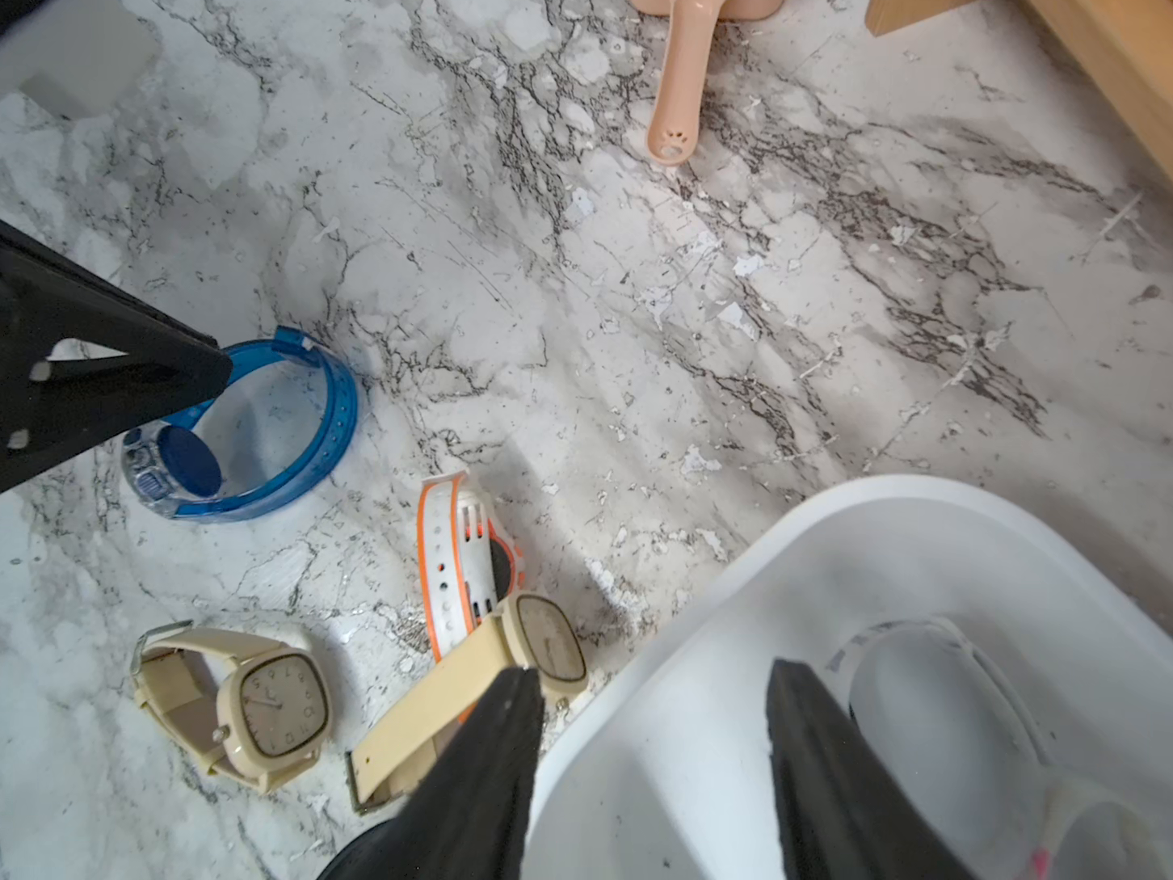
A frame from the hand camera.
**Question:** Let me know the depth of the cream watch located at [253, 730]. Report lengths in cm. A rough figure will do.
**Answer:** 17 centimeters.

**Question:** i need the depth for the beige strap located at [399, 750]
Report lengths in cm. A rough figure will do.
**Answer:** 16 centimeters.

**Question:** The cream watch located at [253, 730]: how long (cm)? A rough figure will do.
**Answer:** 7 centimeters.

